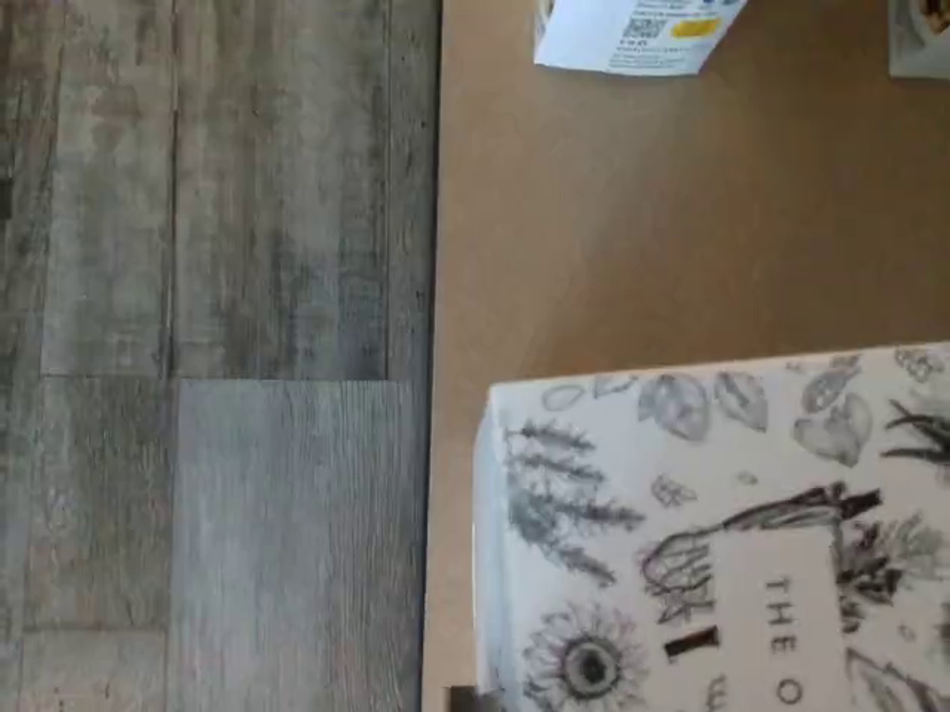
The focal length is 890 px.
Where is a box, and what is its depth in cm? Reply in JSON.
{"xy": [639, 37], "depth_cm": 28.4}
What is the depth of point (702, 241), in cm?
30.7
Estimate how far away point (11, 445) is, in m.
0.350
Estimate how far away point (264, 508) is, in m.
0.356
